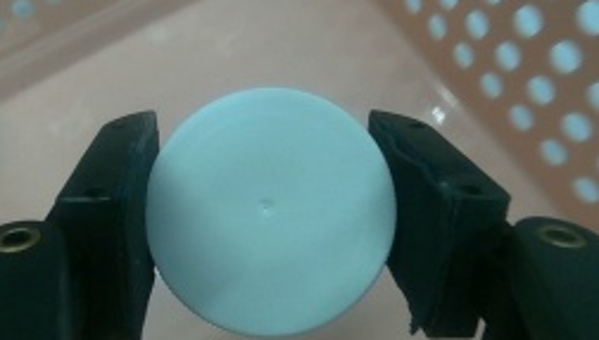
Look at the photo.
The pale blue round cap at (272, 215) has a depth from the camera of 3.3 in.
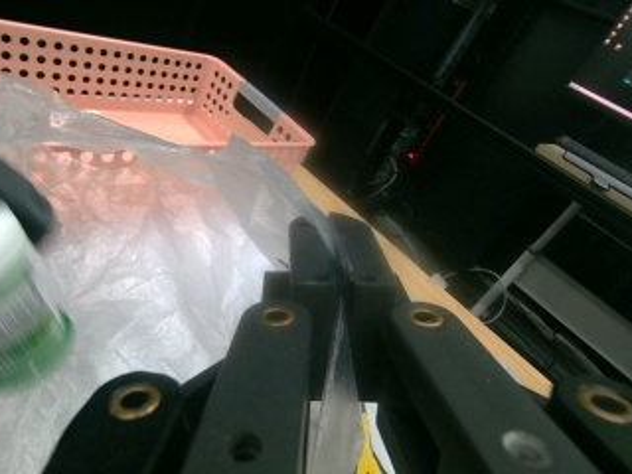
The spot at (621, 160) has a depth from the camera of 60.4 in.
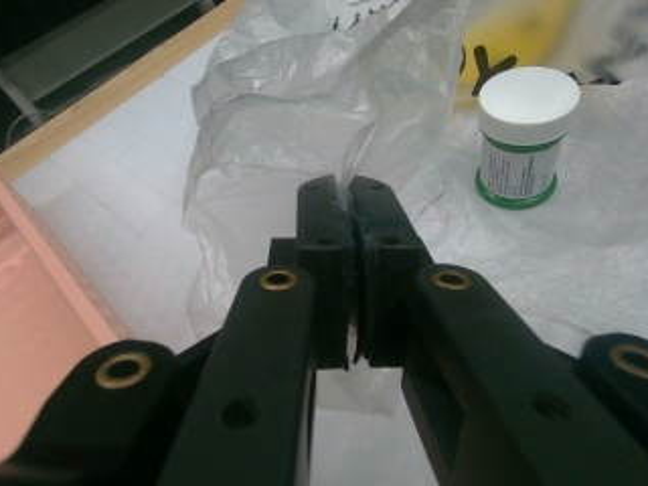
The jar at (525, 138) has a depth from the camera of 7.4 in.
